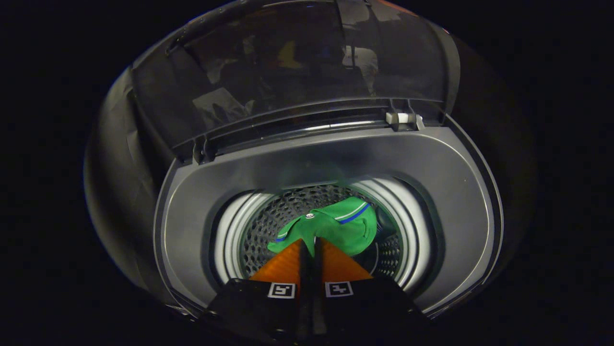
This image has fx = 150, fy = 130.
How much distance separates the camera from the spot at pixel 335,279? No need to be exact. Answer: Maybe 7 centimetres.
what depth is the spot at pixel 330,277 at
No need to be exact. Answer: It's about 7 centimetres away.
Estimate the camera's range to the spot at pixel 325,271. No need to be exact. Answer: That's 8 centimetres.
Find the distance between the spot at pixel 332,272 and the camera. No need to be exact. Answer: The spot at pixel 332,272 sits about 8 centimetres away.
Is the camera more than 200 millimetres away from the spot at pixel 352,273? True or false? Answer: False
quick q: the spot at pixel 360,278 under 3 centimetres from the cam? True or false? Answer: False
